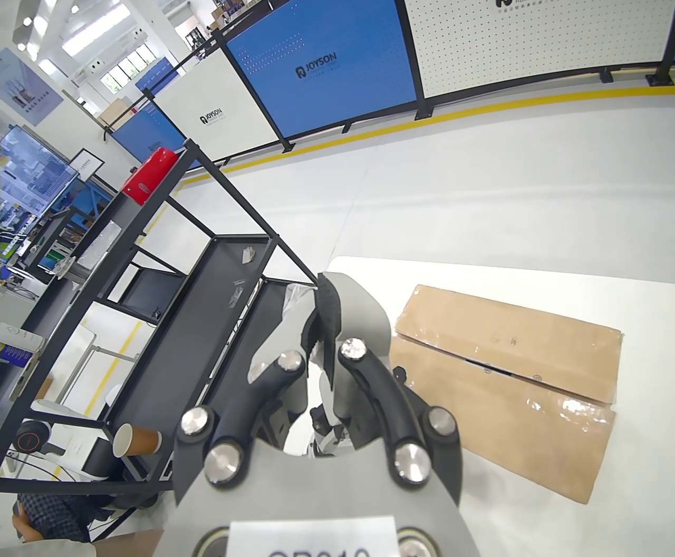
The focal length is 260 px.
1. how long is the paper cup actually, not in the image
0.119 m
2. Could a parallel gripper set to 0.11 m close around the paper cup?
yes
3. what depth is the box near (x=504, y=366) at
0.372 m
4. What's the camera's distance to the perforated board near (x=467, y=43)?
1.562 m
